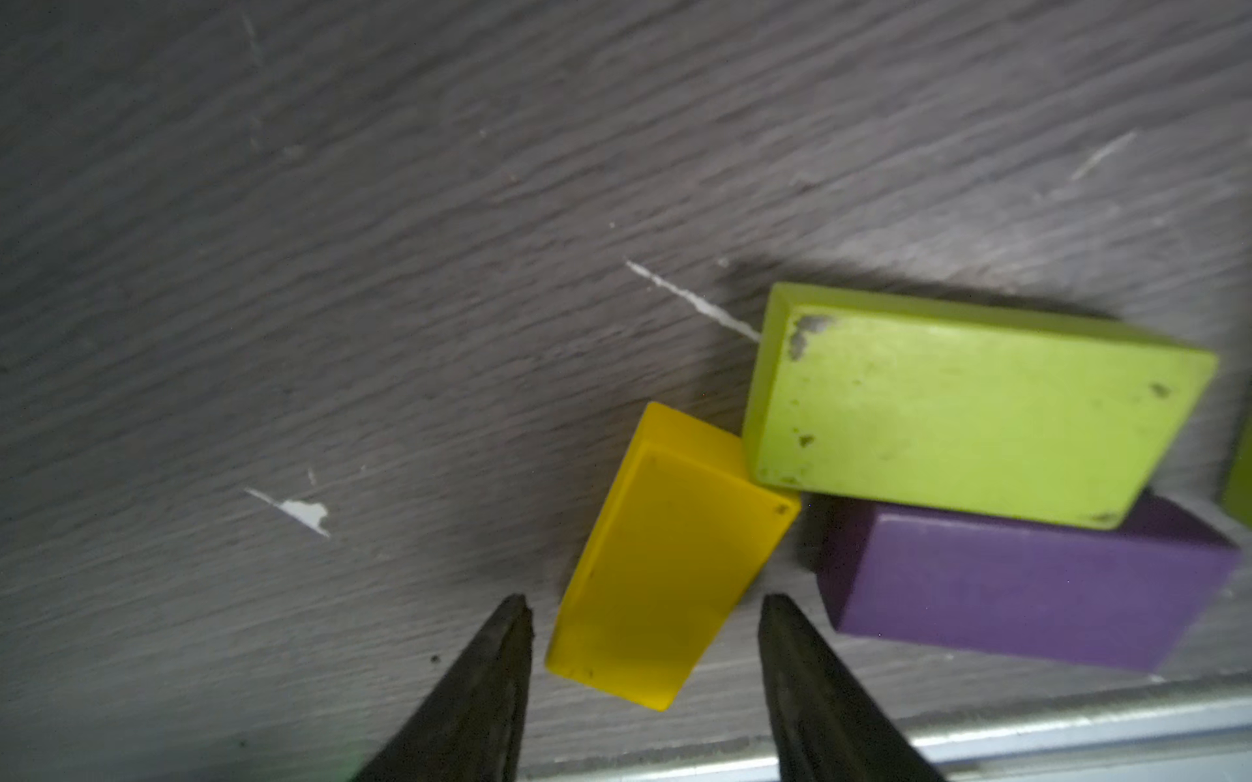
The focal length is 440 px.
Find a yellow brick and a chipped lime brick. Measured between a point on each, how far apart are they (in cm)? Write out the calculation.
Yellow brick: pixel (660, 562), depth ≈ 8.1 cm
Chipped lime brick: pixel (962, 406), depth ≈ 6.5 cm
Gap in the image plane ≈ 5.2 cm
Depth gap = 8.1 - 6.5 = 1.6 cm
Total distance = sqrt(gap in the image plane^2 + depth gap^2) = sqrt(5.2^2 + 1.6^2) = 5.4 cm
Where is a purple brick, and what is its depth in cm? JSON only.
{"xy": [1022, 588], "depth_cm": 7.7}
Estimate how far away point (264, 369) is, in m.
0.090
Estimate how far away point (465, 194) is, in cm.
7.4
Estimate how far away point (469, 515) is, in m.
0.100
